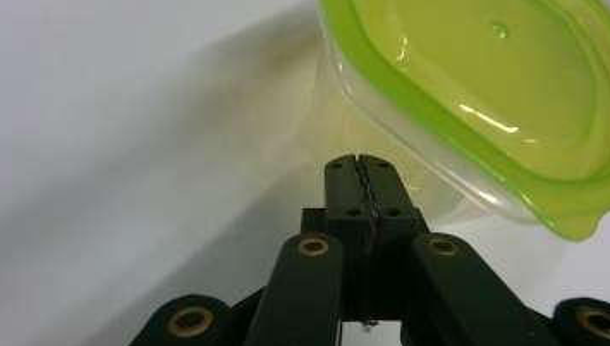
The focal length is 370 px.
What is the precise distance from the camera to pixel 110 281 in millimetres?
102

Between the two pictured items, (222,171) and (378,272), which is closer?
(378,272)

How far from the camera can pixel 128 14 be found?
140 mm

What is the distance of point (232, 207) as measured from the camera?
4.72 inches

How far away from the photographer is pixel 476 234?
137 millimetres

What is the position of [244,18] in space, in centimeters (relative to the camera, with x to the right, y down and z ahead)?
(-2.5, -6.4, 15.6)

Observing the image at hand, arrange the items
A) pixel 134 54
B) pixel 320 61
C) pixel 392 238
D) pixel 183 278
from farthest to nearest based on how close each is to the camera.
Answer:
1. pixel 320 61
2. pixel 134 54
3. pixel 183 278
4. pixel 392 238

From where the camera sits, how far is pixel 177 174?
0.119 metres

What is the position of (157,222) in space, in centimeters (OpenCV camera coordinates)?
(-4.3, 1.5, 11.1)

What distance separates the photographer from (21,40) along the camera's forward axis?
0.124 metres

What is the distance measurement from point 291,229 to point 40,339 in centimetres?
7.0

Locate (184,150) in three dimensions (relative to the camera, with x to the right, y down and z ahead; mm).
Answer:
(-39, -7, 124)

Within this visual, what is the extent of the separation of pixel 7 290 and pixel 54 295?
0.40 inches

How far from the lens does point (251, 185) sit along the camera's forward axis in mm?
125

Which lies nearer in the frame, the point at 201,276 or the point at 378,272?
the point at 378,272

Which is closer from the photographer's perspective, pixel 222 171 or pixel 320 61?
pixel 222 171

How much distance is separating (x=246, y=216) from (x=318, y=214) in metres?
0.038

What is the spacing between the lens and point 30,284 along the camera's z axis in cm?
9.7

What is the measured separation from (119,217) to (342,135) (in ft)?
0.256

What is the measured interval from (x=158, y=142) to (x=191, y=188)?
0.019 meters

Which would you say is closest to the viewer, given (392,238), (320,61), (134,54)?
(392,238)

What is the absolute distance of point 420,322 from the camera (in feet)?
0.233

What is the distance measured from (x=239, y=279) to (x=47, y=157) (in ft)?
0.217
